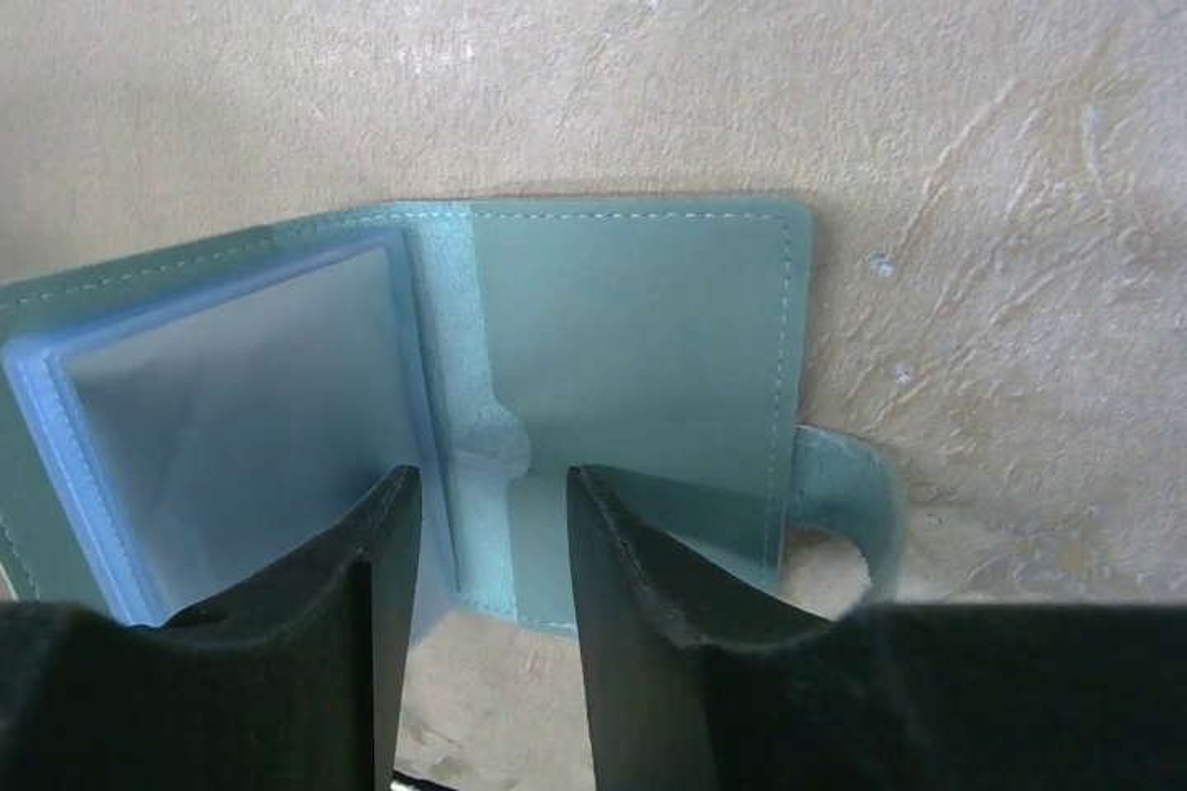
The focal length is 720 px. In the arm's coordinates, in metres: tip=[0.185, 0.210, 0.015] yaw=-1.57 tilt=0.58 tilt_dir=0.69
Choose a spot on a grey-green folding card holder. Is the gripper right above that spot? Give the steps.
Grey-green folding card holder: pixel (607, 320)
Where the gripper would land: (504, 466)
Error right in the picture ≈ 0.020 m
Error up in the picture ≈ 0.036 m
Picture right, in the arm's axes = (cos(yaw), sin(yaw)) = (cos(-1.57), sin(-1.57)) = (0.001, -1.000)
Picture up, in the arm's axes = (-sin(yaw), cos(yaw)) = (1.000, 0.001)
Move = error right × picture right + error up × picture up = 0.020 × (0.001, -1.000) + 0.036 × (1.000, 0.001) = (0.036, -0.020) m
Target = tip + move = (0.185, 0.210) + (0.036, -0.020) = (0.221, 0.190) m
Distance to move = √(0.036² + (-0.020)²) = 0.041 m
Lined up (within 0.02 m)? 0.041 ≥ 0.02, so no
